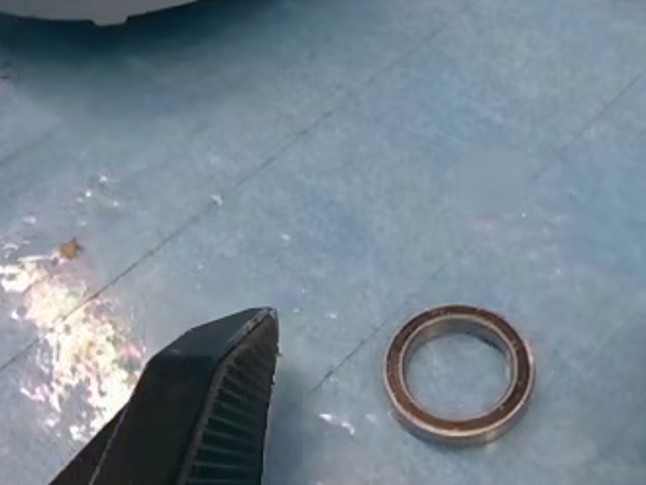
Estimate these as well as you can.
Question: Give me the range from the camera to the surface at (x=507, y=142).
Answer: Approx. 136mm.

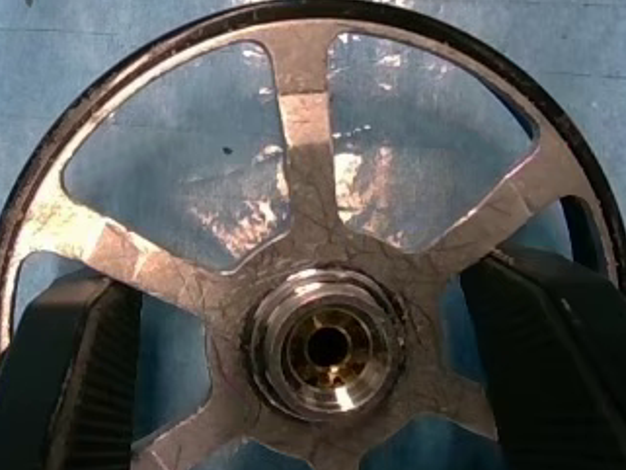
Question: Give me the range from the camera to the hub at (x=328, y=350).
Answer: Approx. 96mm.

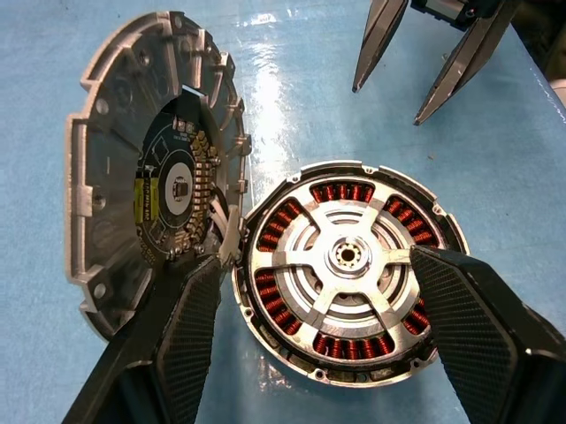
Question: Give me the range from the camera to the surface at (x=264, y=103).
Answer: Approx. 221mm.

